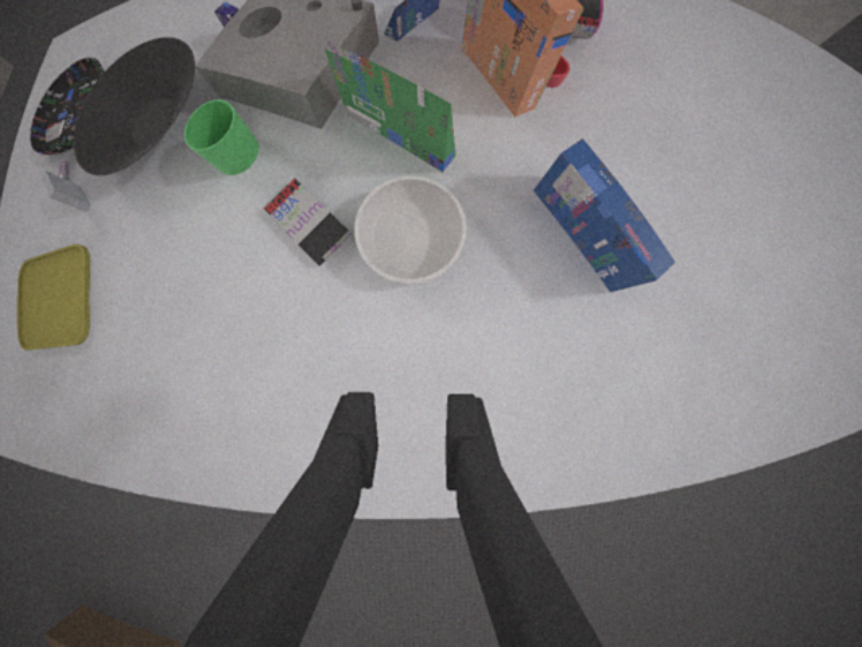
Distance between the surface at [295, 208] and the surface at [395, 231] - 9.3 centimetres
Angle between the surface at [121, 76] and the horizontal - 44°
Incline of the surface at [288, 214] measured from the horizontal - 0°
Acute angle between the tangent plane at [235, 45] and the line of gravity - 90°
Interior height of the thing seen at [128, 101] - 5.0 centimetres
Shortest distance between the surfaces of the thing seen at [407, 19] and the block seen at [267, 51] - 1.3 centimetres
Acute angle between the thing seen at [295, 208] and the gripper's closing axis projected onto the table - 44°
